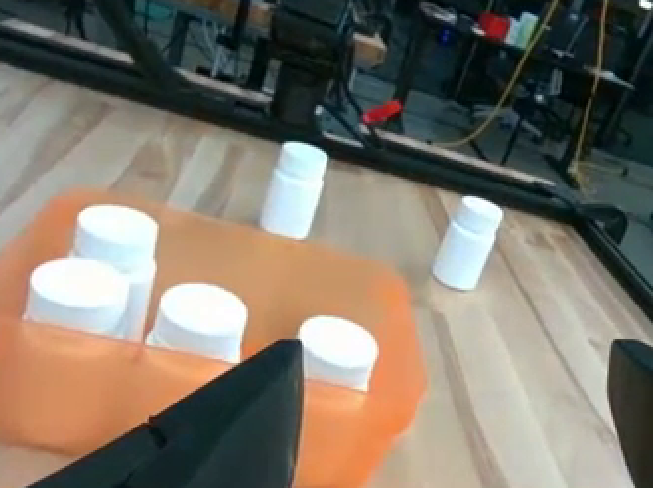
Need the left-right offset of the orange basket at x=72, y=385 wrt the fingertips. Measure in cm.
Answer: Left: 13.8cm
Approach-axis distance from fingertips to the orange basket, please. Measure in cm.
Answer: 11.6cm
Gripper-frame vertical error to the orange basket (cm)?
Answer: Down: 7.2cm
